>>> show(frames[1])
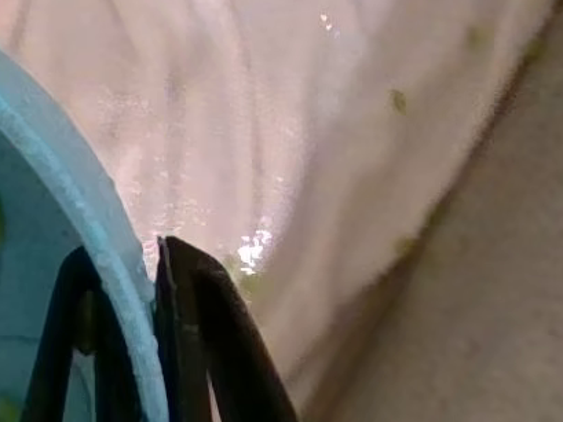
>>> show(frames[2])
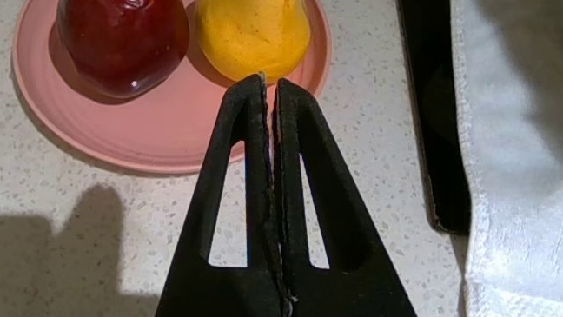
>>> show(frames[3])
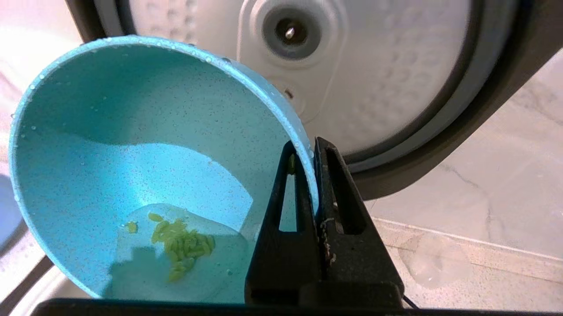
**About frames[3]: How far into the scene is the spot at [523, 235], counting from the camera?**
About 0.416m.

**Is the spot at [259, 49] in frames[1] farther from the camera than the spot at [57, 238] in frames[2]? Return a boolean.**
True

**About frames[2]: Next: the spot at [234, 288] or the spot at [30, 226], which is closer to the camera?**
The spot at [234, 288].

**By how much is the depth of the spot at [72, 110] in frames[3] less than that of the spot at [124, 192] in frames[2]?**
0.203m.

